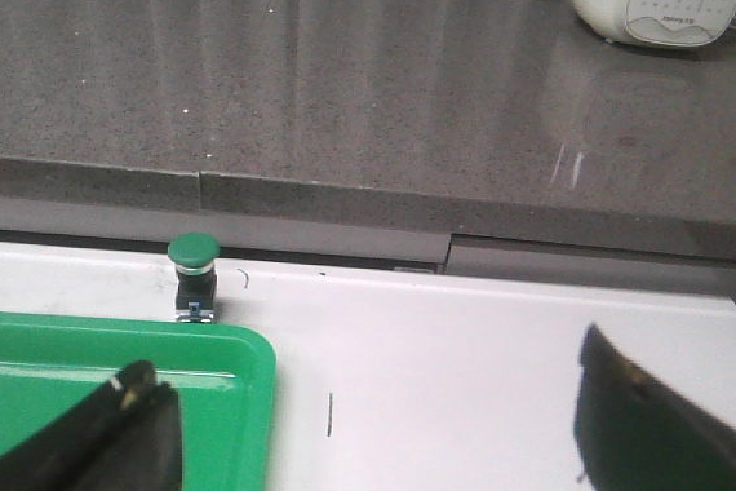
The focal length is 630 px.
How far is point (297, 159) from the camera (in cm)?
57.1
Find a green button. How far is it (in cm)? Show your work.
Pixel: (193, 250)
Endpoints: (168, 250), (218, 250)
Size in the image = 218 - 168 = 50 px
Real size ≈ 3.7 cm
Distance = focal length × real size / size in the image = 630 × 3.7 / 50 = 46.6 cm
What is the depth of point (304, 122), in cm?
62.8
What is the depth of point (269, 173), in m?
0.546
